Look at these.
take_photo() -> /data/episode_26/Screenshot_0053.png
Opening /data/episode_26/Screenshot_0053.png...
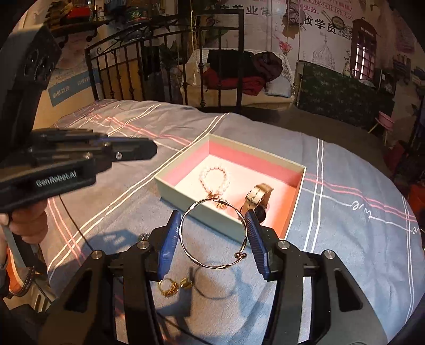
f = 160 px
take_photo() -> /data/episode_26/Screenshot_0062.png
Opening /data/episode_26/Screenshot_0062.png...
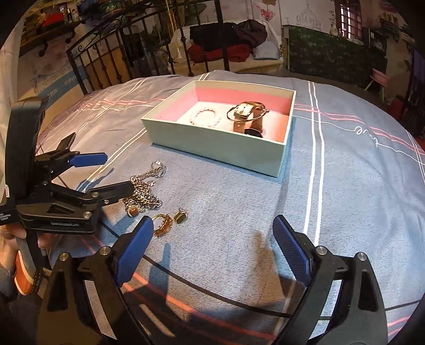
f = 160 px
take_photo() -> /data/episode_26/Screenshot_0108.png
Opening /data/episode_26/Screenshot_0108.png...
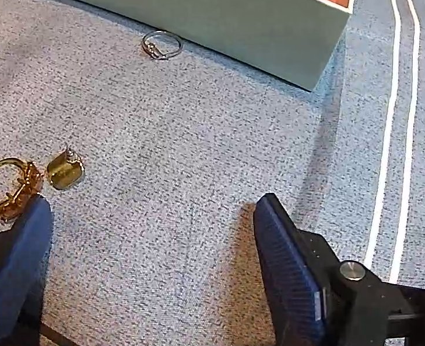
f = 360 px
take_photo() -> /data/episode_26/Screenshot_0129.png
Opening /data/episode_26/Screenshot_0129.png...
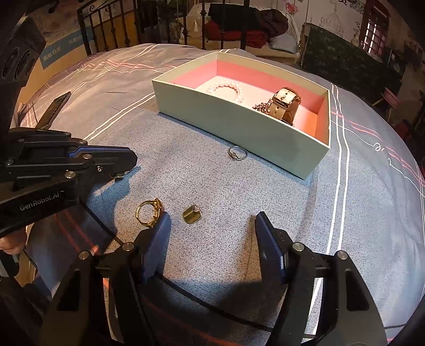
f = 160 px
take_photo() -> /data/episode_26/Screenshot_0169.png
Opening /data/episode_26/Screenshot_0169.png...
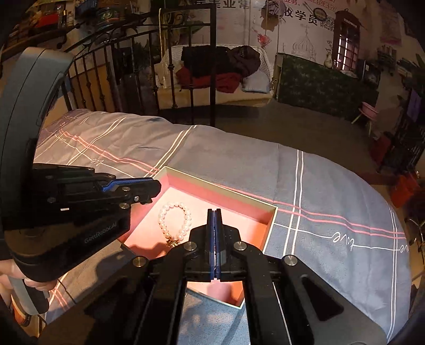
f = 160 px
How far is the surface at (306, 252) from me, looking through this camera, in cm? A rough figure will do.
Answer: 20 cm
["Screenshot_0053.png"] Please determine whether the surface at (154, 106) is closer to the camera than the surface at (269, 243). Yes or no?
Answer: No
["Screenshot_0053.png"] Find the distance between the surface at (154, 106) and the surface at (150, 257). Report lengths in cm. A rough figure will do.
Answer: 65 cm
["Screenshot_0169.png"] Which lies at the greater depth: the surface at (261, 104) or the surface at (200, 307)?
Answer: The surface at (261, 104)
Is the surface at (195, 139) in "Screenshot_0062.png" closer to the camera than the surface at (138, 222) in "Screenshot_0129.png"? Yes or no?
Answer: No
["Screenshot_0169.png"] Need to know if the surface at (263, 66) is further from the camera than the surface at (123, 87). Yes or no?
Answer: Yes
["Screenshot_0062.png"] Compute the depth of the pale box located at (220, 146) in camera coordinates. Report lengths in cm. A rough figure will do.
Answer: 18 cm
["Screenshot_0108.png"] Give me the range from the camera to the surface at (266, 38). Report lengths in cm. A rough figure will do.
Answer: 14 cm
